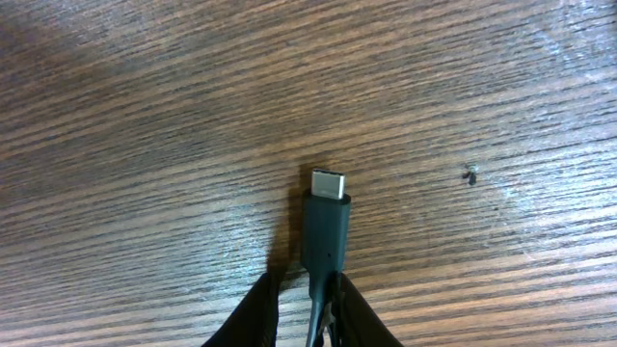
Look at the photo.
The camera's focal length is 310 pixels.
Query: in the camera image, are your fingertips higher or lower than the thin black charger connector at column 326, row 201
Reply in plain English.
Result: The fingertips are lower in the camera image.
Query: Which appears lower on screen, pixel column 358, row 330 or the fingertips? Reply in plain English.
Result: Pixel column 358, row 330 is lower in the photo.
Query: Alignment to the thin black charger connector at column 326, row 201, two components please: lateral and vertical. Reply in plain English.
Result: That's 6 millimetres right and 31 millimetres up.
